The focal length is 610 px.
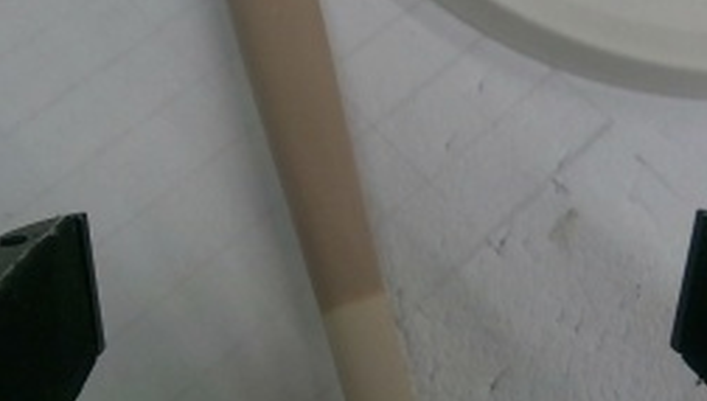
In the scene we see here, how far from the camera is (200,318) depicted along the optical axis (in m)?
0.13

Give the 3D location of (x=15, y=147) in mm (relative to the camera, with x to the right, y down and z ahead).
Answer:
(-81, -13, 142)

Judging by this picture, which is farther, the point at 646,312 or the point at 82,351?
the point at 646,312

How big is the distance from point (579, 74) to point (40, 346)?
13.8 cm

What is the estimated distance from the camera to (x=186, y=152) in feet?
0.47

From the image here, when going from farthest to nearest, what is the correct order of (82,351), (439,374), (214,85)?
1. (214,85)
2. (439,374)
3. (82,351)

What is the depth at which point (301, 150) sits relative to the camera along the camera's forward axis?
5.51 inches

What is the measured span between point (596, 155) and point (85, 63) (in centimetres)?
12.9

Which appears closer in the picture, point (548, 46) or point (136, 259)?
point (136, 259)

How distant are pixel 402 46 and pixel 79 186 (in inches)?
3.43

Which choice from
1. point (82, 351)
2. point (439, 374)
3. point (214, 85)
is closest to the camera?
point (82, 351)

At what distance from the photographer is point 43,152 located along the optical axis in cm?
14.2

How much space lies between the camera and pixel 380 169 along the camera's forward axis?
146mm

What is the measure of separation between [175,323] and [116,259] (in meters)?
0.02

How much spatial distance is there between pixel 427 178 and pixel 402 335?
3.8 cm

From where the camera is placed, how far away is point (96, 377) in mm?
124

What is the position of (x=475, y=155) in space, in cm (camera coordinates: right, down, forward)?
(2.9, -1.1, 14.9)

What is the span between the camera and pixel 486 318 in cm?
13.5

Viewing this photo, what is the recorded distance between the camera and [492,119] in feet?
0.50

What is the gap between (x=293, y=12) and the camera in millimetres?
153

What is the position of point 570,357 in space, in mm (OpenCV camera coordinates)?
(47, 34, 133)
